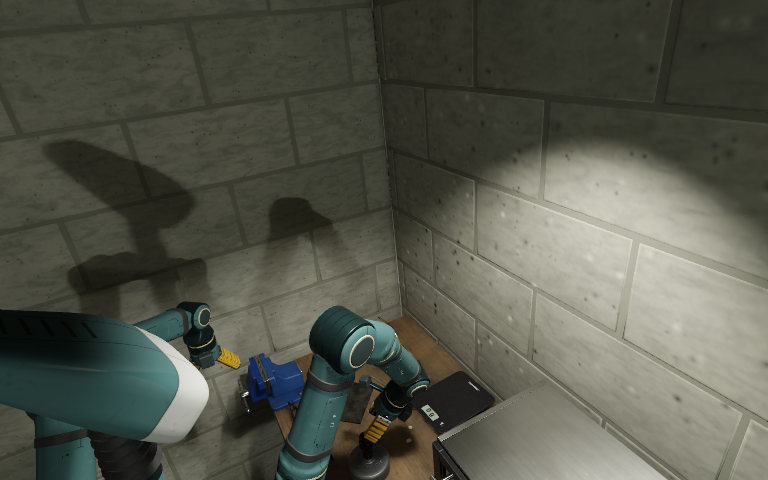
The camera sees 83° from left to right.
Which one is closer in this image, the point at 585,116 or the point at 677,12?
the point at 677,12

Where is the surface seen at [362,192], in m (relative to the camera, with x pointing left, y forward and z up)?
(0.078, 1.567, 0.172)

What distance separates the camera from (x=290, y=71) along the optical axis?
1.309m

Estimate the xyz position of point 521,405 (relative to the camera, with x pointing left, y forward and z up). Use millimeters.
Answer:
(-318, 1003, -383)

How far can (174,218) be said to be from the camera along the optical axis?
4.263ft

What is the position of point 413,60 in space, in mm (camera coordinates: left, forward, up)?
(-84, 1239, 513)

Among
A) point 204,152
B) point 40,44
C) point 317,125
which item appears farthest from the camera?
point 317,125

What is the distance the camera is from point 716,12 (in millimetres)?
575

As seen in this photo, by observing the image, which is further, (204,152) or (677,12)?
(204,152)

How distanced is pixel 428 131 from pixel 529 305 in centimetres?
56.8

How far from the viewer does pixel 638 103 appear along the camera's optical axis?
0.702m

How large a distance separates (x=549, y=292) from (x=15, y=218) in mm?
1354

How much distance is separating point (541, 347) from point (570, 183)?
445mm

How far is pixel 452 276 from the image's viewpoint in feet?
4.552

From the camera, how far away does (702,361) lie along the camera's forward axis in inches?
28.60

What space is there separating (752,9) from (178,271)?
142.8 centimetres

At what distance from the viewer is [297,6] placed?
125.6 centimetres

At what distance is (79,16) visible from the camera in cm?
104.1

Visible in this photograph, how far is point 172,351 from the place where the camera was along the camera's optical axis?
0.585 m

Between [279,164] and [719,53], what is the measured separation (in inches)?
44.42

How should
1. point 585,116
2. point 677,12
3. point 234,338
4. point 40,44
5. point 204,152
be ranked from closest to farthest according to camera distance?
point 677,12, point 585,116, point 40,44, point 204,152, point 234,338

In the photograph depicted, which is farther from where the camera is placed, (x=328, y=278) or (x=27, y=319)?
(x=328, y=278)

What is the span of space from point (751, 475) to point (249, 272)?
1.332m
